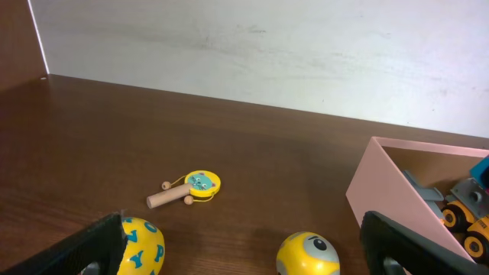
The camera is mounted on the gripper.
In the camera picture, the vertical way to aim at the yellow one-eyed egg at x=308, y=255 is down.
The wooden handle lies roughly 9.3 in from the fingertips.
Projected onto the approach axis, the distance from the fingertips to the yellow one-eyed egg at x=308, y=255 comes to 3.1 in.
The left-right offset of the yellow one-eyed egg at x=308, y=255 with respect to the end effector is 2.2 in right.
